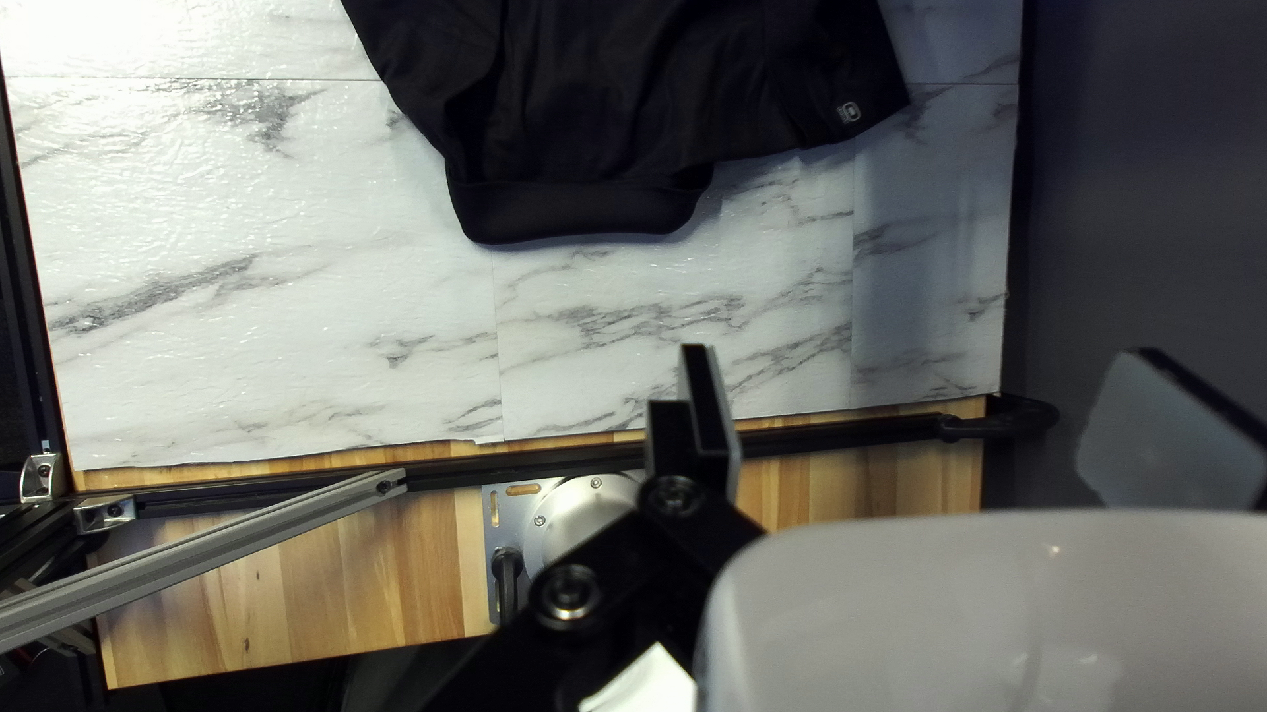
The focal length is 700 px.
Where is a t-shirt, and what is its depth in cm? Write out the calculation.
Pixel: (608, 118)
Edges: (412, 122), (877, 122)
Span in the image = 877 - 412 = 465 px
True span ~ 36.1 cm
Depth = focal length * true span / span in the image = 700 * 36.1 / 465 = 54.3 cm
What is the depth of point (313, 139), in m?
0.496
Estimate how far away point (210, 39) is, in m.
0.472
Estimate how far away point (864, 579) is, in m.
0.071
